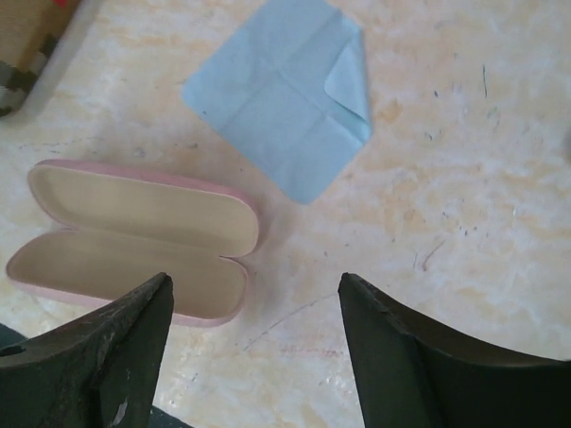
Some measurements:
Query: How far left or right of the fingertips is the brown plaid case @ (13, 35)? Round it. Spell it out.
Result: Left: seven inches.
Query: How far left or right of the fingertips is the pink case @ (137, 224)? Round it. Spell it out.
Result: Left: four inches.
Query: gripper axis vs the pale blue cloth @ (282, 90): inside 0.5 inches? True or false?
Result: False.
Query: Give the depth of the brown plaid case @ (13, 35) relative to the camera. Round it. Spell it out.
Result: Ten inches.
